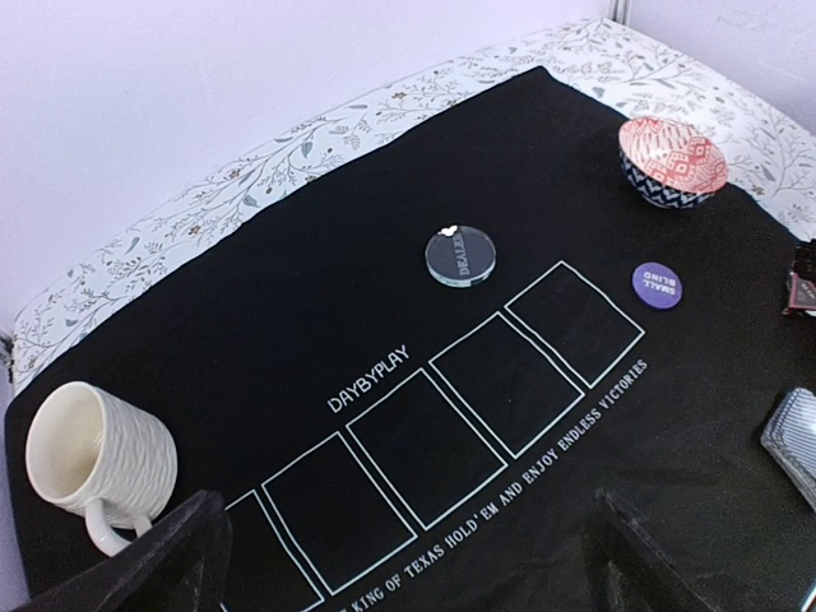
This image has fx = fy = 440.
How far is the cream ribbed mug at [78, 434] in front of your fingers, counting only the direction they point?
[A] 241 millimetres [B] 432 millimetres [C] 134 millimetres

[C] 134 millimetres

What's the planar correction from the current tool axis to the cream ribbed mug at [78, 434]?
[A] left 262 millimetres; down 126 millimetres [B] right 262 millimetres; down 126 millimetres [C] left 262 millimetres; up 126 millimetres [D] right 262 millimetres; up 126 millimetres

[A] left 262 millimetres; down 126 millimetres

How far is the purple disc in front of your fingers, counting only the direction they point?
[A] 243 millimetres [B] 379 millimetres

[A] 243 millimetres

